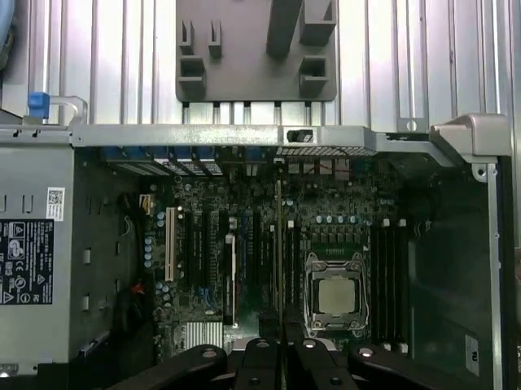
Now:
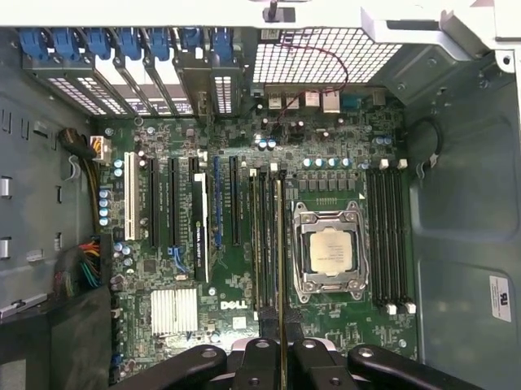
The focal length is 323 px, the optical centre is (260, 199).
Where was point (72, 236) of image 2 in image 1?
[125, 279]
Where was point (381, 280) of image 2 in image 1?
[379, 322]
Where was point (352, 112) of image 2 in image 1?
[360, 174]
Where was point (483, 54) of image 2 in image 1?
[463, 163]
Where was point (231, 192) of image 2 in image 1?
[254, 242]
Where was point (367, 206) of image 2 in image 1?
[370, 257]
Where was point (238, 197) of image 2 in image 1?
[259, 246]
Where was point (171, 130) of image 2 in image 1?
[204, 187]
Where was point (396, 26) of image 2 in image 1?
[394, 137]
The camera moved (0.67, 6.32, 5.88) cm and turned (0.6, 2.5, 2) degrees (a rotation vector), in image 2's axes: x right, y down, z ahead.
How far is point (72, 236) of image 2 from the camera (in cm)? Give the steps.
Match in image 1: (125, 279)
Lens distortion: small
Without the rotation = (125, 279) rotated by (-0.6, -2.5, -2) degrees = (111, 289)
Shift in y = 289 − 236 = 53 px
Pixels from centre = 289 − 199 = 90 px
Depth = (focal length × move down − pixels from centre × move ahead) ÷ shift = (323 × 6.32 − 90 × 5.88) ÷ 53 = (2041.36 − 529.2) ÷ 53 = 1512.16 ÷ 53 = 28.5 cm
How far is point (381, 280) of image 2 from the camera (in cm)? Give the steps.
Match in image 1: (379, 322)
Lens distortion: small
Without the rotation = (379, 322) rotated by (-0.6, -2.5, -2) degrees = (368, 320)
Shift in y = 320 − 280 = 40 px
Pixels from centre = 320 − 199 = 121 px
Depth = (focal length × move down − pixels from centre × move ahead) ÷ shift = (323 × 6.32 − 121 × 5.88) ÷ 40 = (2041.36 − 711.48) ÷ 40 = 1329.88 ÷ 40 = 33.2 cm
